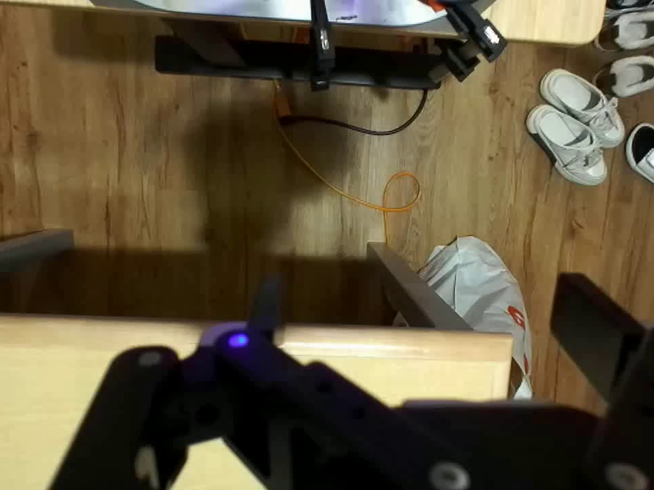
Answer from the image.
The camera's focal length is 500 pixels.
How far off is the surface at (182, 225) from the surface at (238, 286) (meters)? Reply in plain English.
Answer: Roughly 0.22 metres.
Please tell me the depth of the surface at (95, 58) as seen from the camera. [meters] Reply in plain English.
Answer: Roughly 1.22 metres from the viewpoint.
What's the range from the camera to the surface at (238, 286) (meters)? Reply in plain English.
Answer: The surface at (238, 286) sits about 1.33 metres away.
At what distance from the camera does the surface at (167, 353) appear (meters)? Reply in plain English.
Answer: 0.11 metres from the camera.
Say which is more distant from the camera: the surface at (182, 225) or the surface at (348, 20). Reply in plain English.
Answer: The surface at (182, 225).
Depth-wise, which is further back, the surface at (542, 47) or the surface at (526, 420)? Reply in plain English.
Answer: The surface at (542, 47) is further away.
